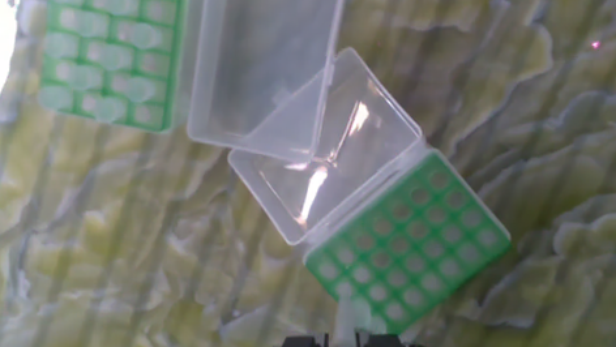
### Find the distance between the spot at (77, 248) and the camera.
~573 millimeters

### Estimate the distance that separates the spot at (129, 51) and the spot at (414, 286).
~249 millimeters

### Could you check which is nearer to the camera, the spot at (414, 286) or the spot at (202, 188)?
the spot at (414, 286)

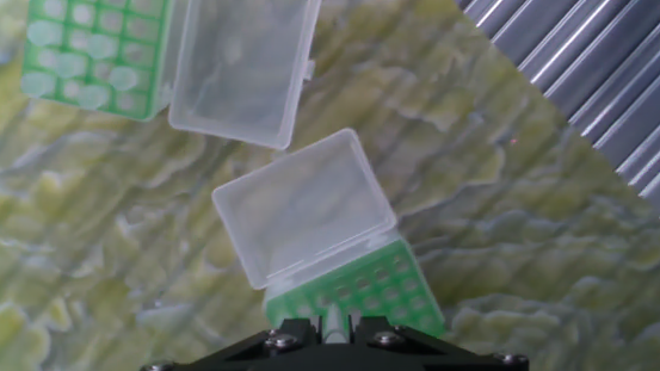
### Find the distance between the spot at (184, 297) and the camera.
~559 millimeters

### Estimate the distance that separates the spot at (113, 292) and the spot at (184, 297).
~69 millimeters

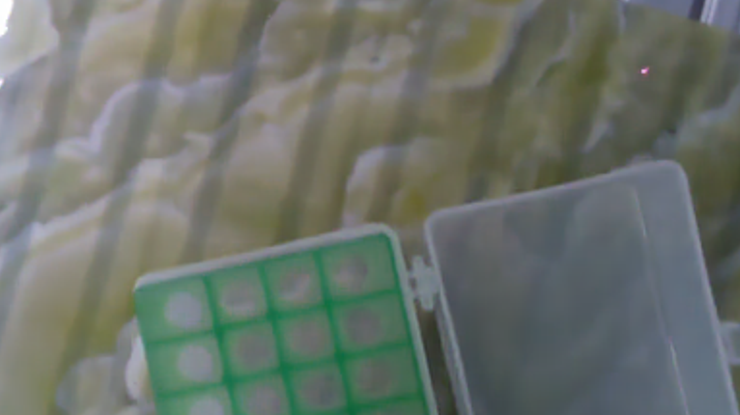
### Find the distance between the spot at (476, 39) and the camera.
~412 millimeters

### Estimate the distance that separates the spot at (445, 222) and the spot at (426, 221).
~9 millimeters

